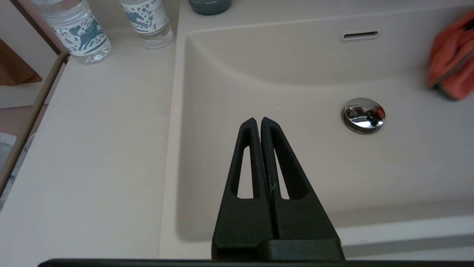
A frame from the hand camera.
Edge to edge, the drain plug at pixel (x=364, y=115) spans 5.6 cm.
In this image, the depth of the towel at pixel (x=450, y=70) is roughly 32.0 cm.
